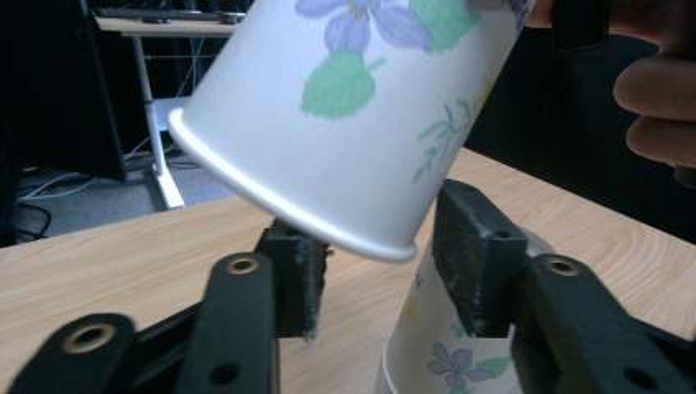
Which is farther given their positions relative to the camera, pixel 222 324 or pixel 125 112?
pixel 125 112

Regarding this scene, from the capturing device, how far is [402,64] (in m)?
0.085

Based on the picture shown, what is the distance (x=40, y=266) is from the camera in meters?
0.357

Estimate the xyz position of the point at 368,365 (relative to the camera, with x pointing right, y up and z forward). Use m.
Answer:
(0.016, -0.135, 0.287)

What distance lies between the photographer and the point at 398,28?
8.4 centimetres

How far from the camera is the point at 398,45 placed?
0.084m

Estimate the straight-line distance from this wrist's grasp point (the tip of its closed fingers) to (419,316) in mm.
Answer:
60

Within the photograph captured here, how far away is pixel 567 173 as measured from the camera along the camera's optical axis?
1.273 metres

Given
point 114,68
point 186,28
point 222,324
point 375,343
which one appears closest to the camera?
point 222,324

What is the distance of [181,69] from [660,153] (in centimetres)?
187.8

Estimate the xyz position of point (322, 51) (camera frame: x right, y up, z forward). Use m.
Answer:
(-0.006, 0.034, 0.084)

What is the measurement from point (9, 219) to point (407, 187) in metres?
1.646

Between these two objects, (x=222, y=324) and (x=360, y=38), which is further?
(x=360, y=38)

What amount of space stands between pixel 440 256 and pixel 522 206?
19.73 inches

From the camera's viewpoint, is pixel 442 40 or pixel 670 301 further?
pixel 670 301

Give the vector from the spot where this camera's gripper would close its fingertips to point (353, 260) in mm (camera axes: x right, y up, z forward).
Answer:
(-3, -63, 290)

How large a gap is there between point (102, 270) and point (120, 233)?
0.064 metres

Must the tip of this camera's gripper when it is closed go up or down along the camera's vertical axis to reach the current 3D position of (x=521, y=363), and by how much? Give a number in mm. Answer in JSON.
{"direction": "down", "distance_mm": 26}

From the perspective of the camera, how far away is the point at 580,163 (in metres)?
1.233

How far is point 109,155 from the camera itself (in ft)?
4.723

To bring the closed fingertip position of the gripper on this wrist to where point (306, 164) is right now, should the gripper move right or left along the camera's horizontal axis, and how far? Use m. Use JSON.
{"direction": "left", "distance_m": 0.020}

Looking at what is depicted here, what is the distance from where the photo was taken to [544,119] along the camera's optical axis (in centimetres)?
128.6

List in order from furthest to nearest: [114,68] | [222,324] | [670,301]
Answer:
[114,68] > [670,301] > [222,324]

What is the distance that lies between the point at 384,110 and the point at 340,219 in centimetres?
2.9

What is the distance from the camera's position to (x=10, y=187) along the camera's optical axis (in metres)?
1.378

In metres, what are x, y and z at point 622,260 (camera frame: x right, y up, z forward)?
(0.342, -0.078, 0.440)

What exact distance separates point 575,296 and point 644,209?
4.551ft
